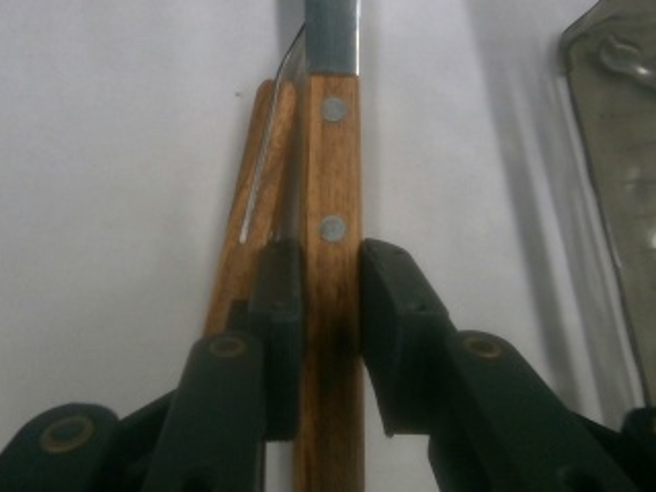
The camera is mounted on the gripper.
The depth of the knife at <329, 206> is 3.5 in.
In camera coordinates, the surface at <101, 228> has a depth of 4.1 in.
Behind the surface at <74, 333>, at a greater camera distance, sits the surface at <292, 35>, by 0.9 in.
